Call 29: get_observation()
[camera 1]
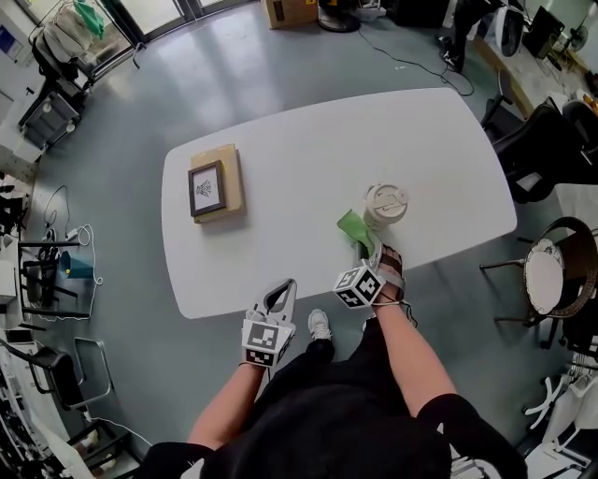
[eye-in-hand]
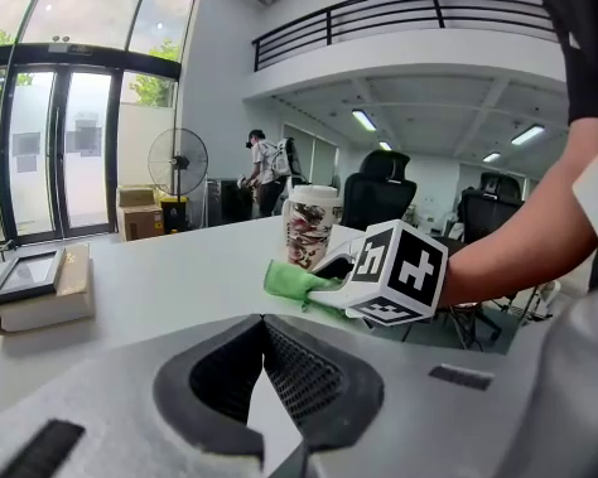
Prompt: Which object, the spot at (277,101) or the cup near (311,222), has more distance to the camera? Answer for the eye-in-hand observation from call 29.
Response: the spot at (277,101)

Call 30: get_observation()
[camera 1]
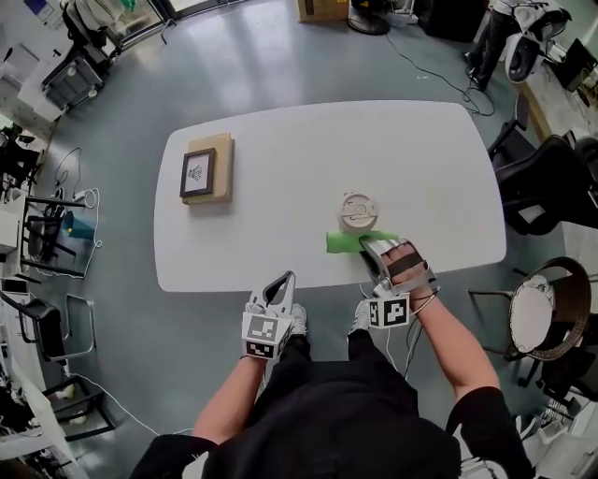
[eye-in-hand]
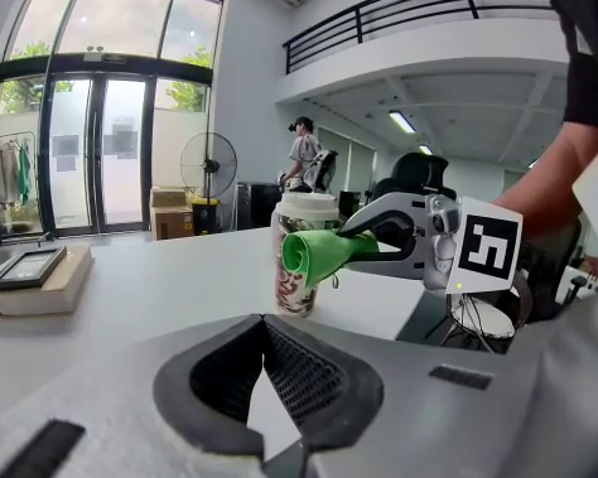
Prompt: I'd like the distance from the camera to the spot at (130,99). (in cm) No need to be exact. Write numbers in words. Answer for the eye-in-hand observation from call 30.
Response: one hundred sixty centimetres

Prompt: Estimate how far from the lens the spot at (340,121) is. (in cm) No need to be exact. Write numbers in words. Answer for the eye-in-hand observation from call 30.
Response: four hundred thirty-four centimetres

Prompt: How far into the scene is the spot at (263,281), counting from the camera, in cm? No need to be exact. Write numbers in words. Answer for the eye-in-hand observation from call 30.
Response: forty centimetres

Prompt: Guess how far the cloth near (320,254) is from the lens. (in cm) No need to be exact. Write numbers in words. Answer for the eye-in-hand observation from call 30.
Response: twenty centimetres

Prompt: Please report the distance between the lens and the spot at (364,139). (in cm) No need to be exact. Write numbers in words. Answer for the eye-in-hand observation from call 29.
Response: five hundred forty-six centimetres

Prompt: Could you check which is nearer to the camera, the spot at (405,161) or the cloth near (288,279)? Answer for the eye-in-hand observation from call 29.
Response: the cloth near (288,279)

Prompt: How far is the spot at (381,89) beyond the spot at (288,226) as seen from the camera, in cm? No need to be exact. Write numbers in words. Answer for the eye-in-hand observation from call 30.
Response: two hundred twenty-four centimetres

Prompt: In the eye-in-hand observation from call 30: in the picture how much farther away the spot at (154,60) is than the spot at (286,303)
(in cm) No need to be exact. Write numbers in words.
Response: one hundred twenty-seven centimetres

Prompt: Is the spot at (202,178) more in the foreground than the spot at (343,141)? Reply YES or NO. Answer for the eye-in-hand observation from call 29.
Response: YES

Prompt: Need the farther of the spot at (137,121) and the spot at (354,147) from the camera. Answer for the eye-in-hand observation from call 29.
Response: the spot at (354,147)

